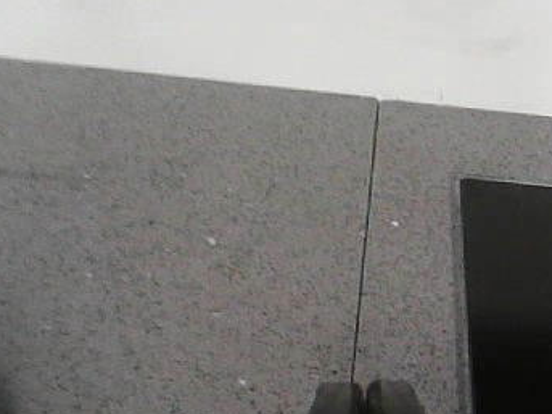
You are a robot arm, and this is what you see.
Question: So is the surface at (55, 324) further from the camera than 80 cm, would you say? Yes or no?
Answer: no

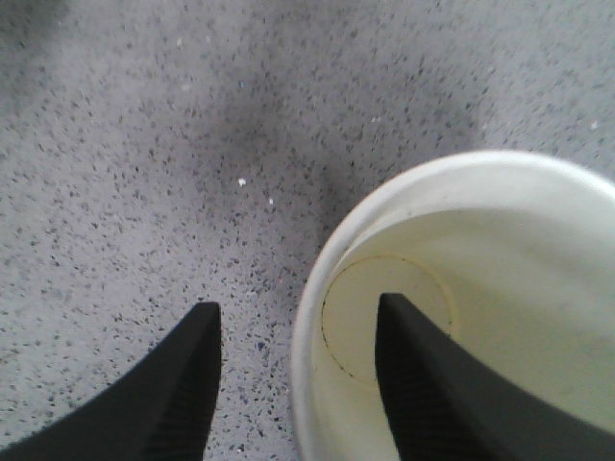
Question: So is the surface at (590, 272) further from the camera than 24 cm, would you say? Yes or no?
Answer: no

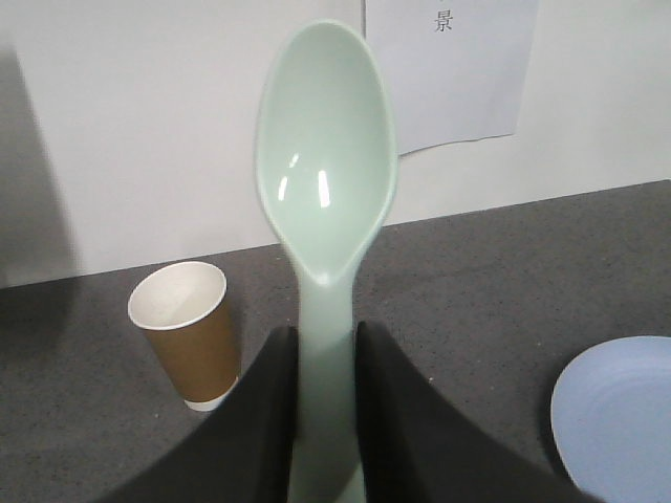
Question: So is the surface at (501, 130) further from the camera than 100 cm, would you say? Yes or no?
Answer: no

